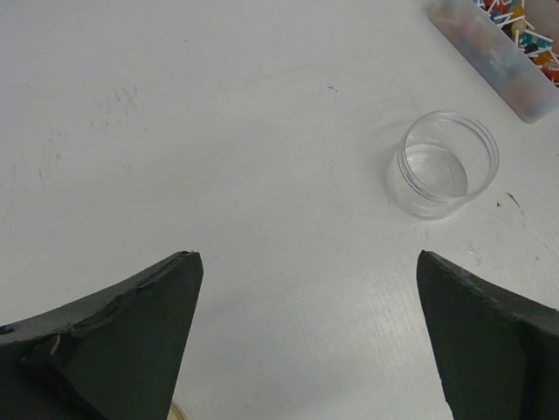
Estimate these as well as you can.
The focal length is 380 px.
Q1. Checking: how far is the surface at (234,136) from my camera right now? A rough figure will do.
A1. 40 cm

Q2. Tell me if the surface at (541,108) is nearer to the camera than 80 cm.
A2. yes

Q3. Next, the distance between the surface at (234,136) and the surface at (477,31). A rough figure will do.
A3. 27 cm

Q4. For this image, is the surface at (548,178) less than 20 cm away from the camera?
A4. no

